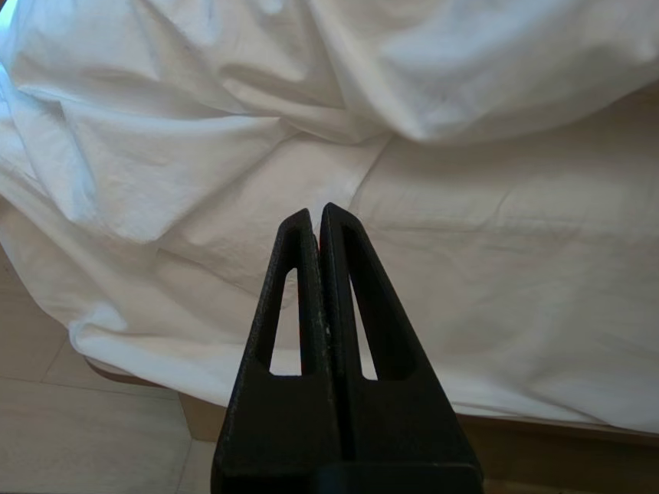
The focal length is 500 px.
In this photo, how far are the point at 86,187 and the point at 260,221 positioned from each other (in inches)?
5.73

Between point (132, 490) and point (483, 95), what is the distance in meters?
0.731

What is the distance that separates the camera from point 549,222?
1.326 ft

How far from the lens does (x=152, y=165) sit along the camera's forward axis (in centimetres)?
37.9

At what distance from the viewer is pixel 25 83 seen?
0.408m

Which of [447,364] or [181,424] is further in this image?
[181,424]

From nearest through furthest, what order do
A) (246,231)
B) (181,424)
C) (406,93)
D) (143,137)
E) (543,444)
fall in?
(406,93) < (143,137) < (246,231) < (543,444) < (181,424)

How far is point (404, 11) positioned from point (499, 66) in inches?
2.82

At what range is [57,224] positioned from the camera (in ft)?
1.422

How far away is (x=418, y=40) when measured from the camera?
318 millimetres

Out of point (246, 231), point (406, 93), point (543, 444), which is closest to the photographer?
point (406, 93)

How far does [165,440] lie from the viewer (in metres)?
0.787

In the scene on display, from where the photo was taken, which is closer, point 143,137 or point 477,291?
point 143,137

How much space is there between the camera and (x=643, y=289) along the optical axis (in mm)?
428

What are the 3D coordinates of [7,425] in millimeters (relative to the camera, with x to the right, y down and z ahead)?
(-545, 303, 789)

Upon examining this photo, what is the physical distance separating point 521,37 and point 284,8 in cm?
15.8

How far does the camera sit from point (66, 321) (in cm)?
56.4

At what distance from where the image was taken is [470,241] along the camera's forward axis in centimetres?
41.9

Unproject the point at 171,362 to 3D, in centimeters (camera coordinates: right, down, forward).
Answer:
(-17.0, 12.4, 52.2)

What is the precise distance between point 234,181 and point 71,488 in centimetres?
61.7

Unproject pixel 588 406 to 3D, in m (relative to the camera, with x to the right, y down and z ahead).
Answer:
(0.238, 0.148, 0.491)

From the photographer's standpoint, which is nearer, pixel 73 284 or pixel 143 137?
pixel 143 137

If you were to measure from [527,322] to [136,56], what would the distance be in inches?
15.66
